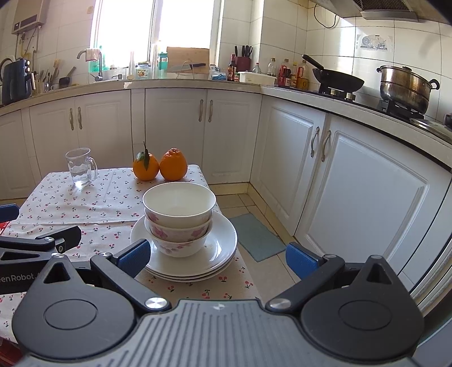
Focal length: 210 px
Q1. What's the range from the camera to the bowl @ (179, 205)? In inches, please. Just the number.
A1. 13

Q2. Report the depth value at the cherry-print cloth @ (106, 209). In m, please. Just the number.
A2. 0.45

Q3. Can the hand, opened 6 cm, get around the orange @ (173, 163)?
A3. no

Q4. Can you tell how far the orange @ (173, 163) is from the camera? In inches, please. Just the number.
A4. 22

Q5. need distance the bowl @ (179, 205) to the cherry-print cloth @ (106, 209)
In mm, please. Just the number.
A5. 233

